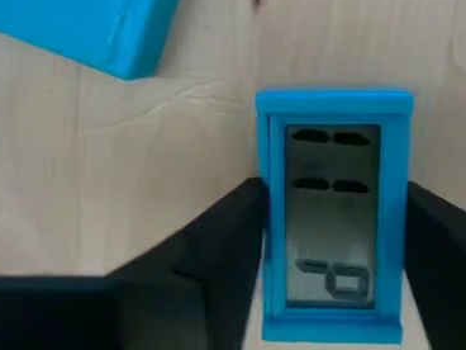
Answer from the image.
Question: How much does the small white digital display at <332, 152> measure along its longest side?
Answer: roughly 4.4 cm

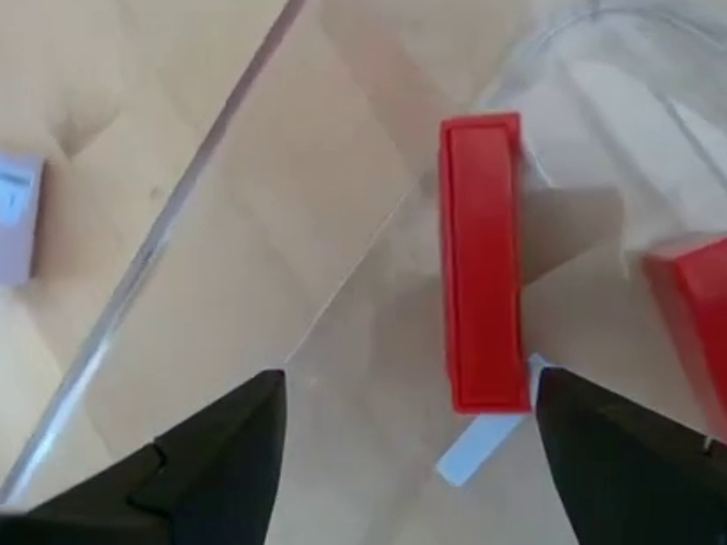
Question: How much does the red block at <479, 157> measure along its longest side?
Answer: roughly 6.4 cm

